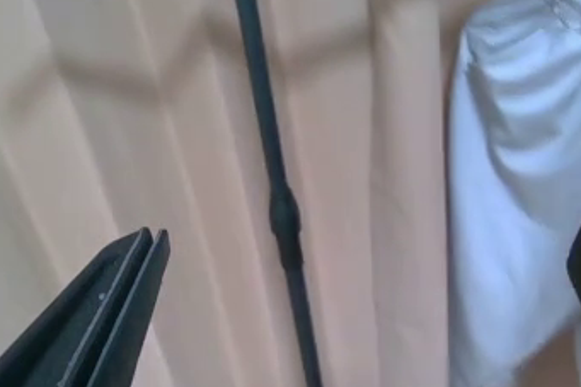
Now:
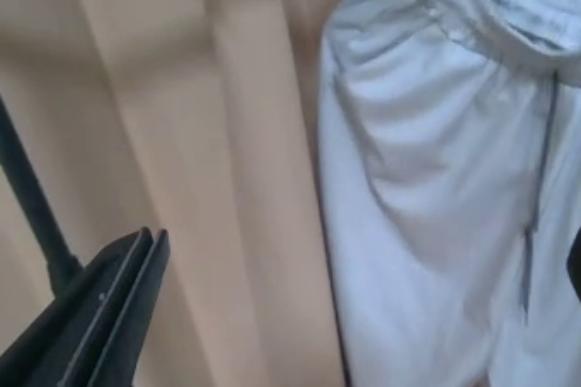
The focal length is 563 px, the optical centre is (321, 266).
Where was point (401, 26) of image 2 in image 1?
[530, 22]
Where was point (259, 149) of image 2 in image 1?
[406, 121]
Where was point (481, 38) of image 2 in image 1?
out of view
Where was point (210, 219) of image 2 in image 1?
[348, 186]
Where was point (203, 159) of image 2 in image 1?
[350, 135]
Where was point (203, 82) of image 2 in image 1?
[361, 71]
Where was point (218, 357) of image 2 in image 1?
[336, 315]
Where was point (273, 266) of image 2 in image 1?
[401, 224]
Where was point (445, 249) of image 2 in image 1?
[550, 203]
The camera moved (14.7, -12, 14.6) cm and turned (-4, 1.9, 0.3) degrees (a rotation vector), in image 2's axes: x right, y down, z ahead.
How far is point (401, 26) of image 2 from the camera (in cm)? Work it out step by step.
In image 1: (530, 22)
Lens distortion: small
Without the rotation = (530, 22) rotated by (4, -1.9, -0.3) degrees = (514, -24)
Disparity in x = 514 - 401 = 113 px
Pixels from centre = 514 - 321 = 193 px
Depth = (focal length * move right - pixels from centre * move ahead) / disparity = (563 * 14.7 - 193 * 14.6) / 113 = (8276.1 - 2817.8) / 113 = 5458.3 / 113 = 48.3 cm
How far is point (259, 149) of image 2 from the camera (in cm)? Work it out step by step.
In image 1: (406, 121)
Lens distortion: small
Without the rotation = (406, 121) rotated by (4, -1.9, -0.3) degrees = (388, 79)
Disparity in x = 388 - 259 = 129 px
Pixels from centre = 388 - 321 = 67 px
Depth = (focal length * move right - pixels from centre * move ahead) / disparity = (563 * 14.7 - 67 * 14.6) / 129 = (8276.1 - 978.2) / 129 = 7297.9 / 129 = 56.6 cm
